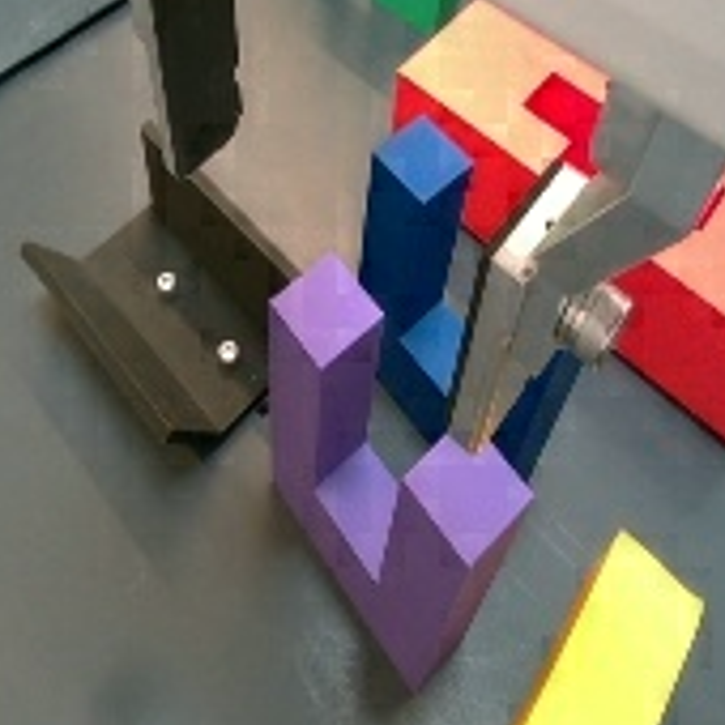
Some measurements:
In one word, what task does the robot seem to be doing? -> Grasping
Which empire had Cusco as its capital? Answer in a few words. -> The Inca Empire
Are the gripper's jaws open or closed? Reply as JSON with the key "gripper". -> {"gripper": "open"}
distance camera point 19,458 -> 311 millimeters
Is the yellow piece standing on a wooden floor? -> No, the surface under the yellow piece is plain grey rather than wood.
